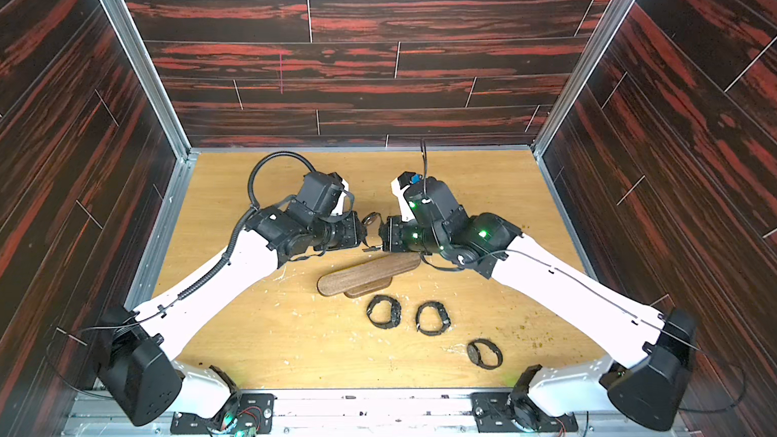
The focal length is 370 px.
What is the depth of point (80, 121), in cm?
78.9
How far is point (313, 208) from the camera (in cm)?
57.8
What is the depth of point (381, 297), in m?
0.896
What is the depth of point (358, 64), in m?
0.995
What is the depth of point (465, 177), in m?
1.154
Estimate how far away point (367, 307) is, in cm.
88.0
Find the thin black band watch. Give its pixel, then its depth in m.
(474, 354), 0.808 m
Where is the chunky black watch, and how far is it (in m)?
(395, 317), 0.840 m
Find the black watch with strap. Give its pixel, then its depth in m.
(446, 322), 0.838 m
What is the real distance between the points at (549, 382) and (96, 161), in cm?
99.9
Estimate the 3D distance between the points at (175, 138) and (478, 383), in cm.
108.7
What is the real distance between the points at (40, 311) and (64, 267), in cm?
9.2
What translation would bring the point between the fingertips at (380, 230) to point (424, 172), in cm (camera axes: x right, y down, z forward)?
6.9, -11.6, -9.2
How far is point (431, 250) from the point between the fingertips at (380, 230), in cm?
17.5
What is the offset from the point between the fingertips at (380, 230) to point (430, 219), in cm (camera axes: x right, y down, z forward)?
5.6, -4.0, -19.5
